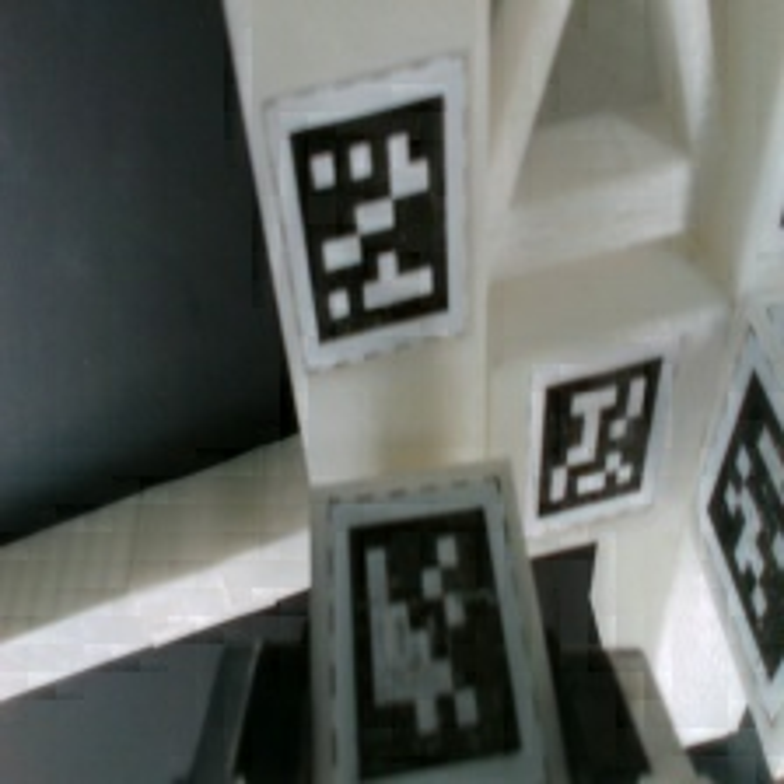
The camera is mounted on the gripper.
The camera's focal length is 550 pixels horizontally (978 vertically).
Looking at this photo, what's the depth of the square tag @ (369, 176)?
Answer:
0.08 m
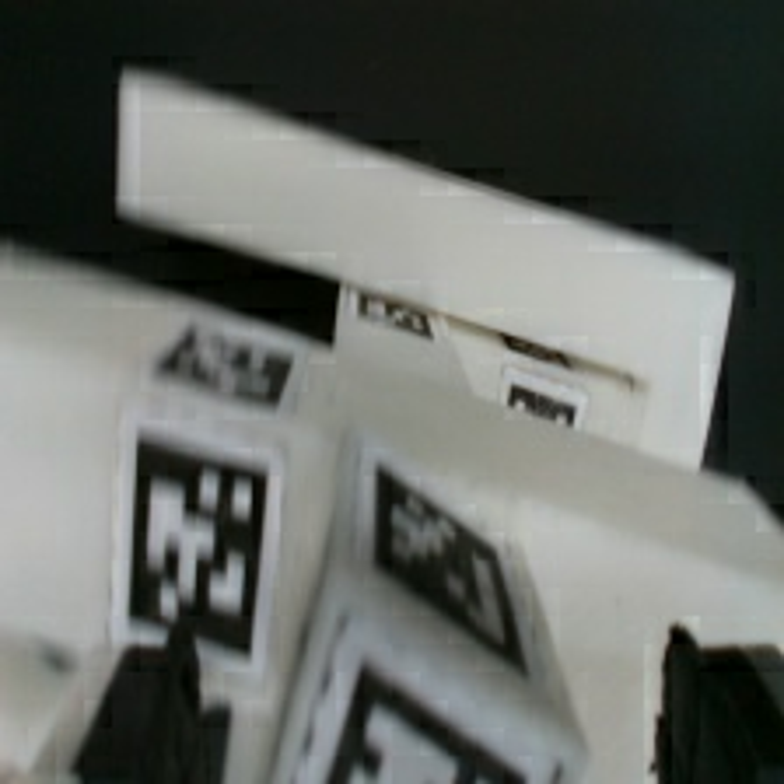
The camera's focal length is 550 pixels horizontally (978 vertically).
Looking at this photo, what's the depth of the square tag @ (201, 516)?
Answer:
0.09 m
